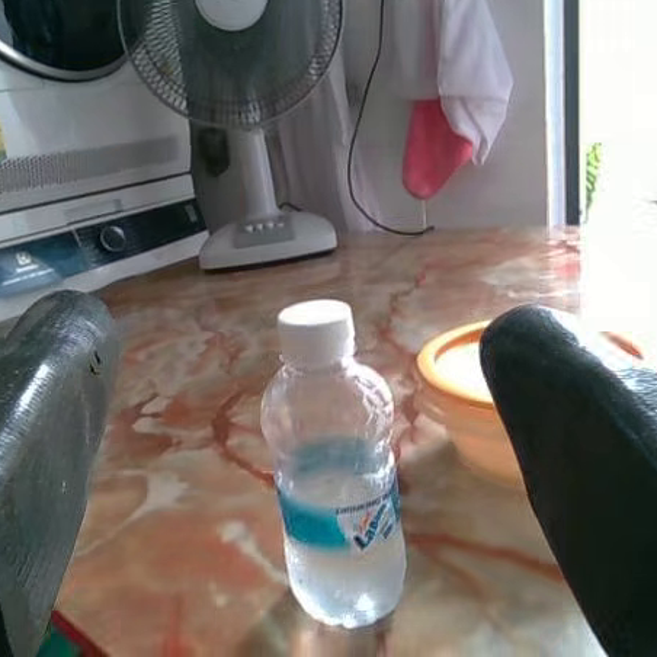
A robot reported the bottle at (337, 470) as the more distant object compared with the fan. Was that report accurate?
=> no
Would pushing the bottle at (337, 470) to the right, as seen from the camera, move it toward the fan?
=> no
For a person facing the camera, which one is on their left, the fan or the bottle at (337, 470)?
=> the bottle
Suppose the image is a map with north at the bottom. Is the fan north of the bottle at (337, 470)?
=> no
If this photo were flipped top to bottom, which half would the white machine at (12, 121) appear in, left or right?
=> left
